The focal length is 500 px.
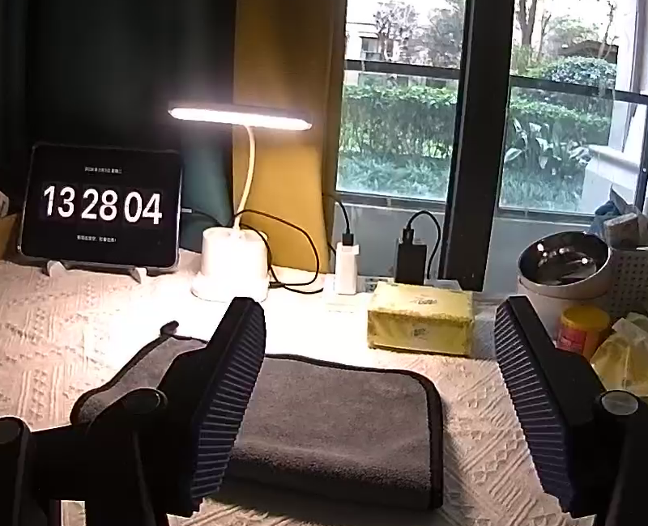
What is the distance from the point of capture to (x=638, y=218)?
0.571 metres

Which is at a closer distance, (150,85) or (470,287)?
(150,85)

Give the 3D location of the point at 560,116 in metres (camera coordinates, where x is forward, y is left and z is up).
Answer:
(2.210, -1.180, 0.708)

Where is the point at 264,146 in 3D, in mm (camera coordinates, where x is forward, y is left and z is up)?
(661, 82, 155)

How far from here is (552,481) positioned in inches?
3.02

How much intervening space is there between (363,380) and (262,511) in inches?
7.73

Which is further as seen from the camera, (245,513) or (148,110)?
(148,110)

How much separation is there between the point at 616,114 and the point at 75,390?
2.570 metres

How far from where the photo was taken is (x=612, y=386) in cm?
45.3

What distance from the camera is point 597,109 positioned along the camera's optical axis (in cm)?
215.6

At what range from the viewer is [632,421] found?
7.2cm

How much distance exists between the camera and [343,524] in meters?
0.323

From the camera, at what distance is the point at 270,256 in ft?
2.422

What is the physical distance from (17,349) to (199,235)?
355mm

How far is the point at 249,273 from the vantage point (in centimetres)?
70.2

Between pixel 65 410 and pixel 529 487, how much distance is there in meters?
0.398

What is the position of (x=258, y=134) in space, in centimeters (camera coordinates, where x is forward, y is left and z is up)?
(65.5, 9.0, 17.0)

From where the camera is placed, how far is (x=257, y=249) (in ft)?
2.280

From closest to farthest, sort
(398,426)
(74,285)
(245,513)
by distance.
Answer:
1. (245,513)
2. (398,426)
3. (74,285)

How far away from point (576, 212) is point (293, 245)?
2.140 m

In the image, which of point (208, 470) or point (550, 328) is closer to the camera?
point (208, 470)

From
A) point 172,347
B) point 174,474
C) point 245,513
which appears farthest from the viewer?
point 172,347

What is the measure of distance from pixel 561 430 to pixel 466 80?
2.401 feet
